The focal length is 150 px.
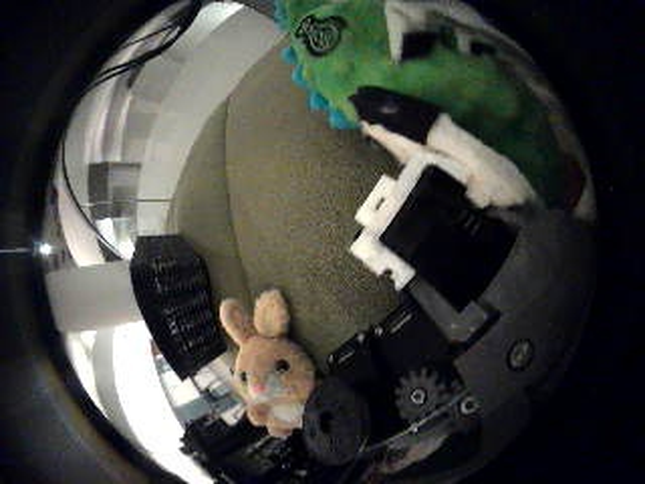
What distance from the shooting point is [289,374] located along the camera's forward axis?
0.099 metres

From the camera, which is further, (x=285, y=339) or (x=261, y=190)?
(x=261, y=190)

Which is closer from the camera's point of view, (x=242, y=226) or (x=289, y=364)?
(x=289, y=364)

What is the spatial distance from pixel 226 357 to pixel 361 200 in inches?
22.09

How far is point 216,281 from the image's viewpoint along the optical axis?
24.9 cm

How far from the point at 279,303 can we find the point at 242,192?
0.144m

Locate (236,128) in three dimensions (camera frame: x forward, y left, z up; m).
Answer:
(0.183, 0.131, 0.173)

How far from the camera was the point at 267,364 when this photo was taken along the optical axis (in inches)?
4.02

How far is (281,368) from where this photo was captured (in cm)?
10.2

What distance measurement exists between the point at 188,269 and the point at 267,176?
22.0 cm

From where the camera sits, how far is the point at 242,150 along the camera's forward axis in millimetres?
175

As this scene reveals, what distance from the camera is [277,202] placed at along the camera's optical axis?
5.91 inches

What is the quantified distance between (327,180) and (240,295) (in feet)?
0.679

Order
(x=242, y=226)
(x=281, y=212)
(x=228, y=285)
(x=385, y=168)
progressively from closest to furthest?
(x=385, y=168), (x=281, y=212), (x=242, y=226), (x=228, y=285)

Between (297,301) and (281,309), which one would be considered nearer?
(281,309)

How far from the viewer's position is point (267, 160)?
0.500 ft

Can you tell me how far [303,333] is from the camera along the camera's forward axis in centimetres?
15.2

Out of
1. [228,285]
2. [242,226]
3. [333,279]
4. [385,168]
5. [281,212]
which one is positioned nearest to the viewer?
[385,168]

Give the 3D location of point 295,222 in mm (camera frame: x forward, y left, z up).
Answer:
(141, 24, 15)

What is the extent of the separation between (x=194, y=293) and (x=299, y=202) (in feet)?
0.852

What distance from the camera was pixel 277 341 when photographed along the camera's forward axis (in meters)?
0.123

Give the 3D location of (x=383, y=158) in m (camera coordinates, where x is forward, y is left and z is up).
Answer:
(0.096, -0.045, 0.058)

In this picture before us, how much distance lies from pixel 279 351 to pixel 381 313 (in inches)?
3.78
